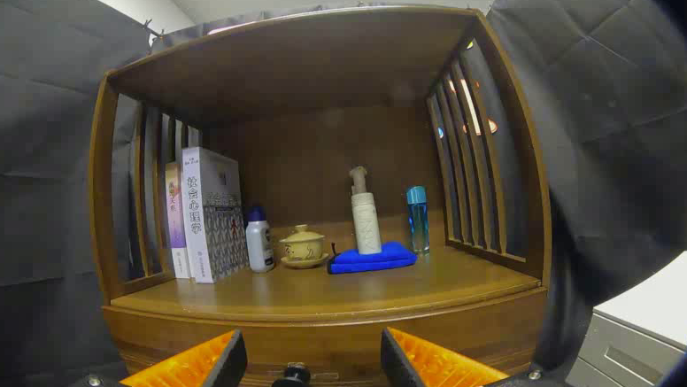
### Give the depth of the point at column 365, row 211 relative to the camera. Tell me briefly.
Depth: 20.4 in.

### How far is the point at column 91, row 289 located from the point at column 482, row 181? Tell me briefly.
The distance is about 42.1 in.

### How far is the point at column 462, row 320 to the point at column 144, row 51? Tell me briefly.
roughly 67.4 in

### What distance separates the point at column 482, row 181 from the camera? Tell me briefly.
Close to 16.3 in.

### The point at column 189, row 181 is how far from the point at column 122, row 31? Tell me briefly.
I'd say 51.8 in.

